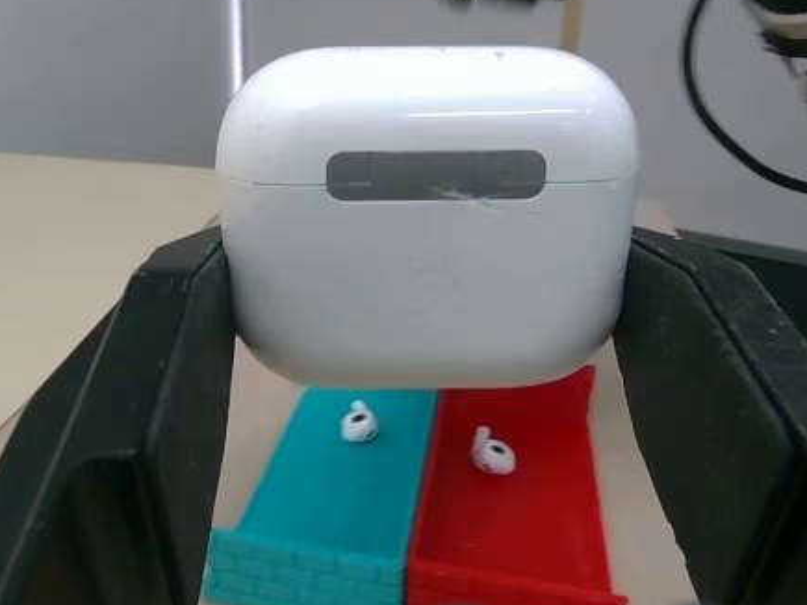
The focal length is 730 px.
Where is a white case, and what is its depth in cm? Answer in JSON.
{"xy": [405, 245], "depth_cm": 8.4}
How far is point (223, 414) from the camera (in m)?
0.088
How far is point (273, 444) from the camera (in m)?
0.355
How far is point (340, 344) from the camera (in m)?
0.089
